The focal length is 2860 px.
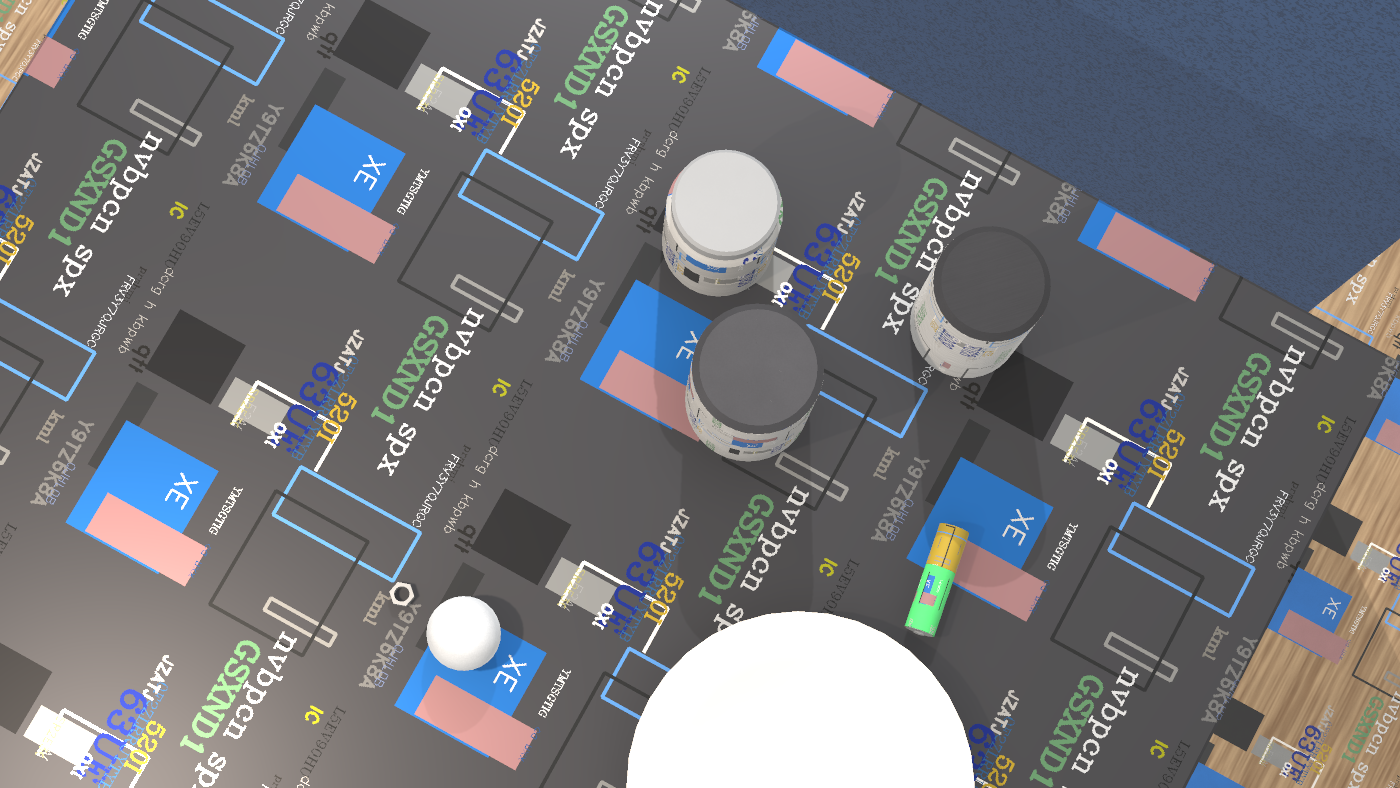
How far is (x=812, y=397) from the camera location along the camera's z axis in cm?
159.0

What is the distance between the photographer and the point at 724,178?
1.613 meters

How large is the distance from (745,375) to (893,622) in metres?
0.192

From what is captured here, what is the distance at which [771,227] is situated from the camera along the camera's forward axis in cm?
161.0

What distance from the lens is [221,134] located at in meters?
1.713

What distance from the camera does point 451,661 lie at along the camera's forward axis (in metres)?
1.632

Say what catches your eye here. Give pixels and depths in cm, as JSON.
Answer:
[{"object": "jar", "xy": [721, 223], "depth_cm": 160.9}, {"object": "nut", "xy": [394, 590], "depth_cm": 166.3}]

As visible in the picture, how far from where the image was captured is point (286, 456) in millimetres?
1681

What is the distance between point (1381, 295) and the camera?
2.564 metres

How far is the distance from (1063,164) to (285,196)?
796 millimetres

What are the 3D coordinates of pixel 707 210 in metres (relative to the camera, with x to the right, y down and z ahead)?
(0.004, -0.103, 1.610)

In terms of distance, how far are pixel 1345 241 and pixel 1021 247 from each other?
60.4 cm

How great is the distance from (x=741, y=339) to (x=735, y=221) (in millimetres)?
69

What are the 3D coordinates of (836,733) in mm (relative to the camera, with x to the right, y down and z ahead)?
(79, 198, 1662)

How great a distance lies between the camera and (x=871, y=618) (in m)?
1.679
